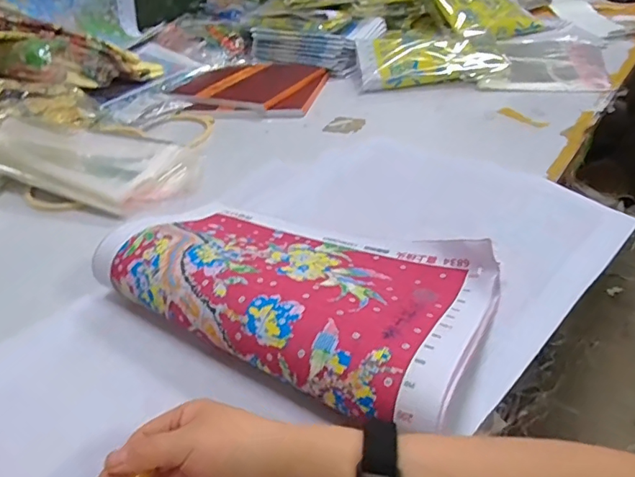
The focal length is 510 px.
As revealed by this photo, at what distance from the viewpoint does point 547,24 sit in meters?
1.333

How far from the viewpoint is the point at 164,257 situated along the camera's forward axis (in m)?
0.550

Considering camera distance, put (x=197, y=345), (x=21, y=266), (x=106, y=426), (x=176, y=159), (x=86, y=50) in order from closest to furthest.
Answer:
(x=106, y=426), (x=197, y=345), (x=21, y=266), (x=176, y=159), (x=86, y=50)

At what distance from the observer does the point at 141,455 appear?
330 mm

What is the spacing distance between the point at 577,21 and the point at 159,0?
1.128 m

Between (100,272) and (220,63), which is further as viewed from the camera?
(220,63)

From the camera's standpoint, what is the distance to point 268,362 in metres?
0.455

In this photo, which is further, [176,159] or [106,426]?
[176,159]

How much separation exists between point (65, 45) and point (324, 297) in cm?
78.0

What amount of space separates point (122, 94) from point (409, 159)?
0.643m

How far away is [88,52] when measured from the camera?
3.284 ft

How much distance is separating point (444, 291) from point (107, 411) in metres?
0.356

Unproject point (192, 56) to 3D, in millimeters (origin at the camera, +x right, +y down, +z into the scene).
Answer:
(-305, -444, 1248)

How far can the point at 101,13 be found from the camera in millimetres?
1271

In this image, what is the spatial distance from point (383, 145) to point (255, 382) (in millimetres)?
565

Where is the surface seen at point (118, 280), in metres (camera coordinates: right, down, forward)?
(-0.218, 0.046, 0.559)

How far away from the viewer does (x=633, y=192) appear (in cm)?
182.4

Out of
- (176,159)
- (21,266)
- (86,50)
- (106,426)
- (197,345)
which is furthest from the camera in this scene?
(86,50)

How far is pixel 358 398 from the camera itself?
1.332ft

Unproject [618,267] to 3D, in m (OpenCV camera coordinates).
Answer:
(0.966, 0.094, 1.642)

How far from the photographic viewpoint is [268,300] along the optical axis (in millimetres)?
479

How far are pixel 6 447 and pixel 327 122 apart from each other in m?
0.751
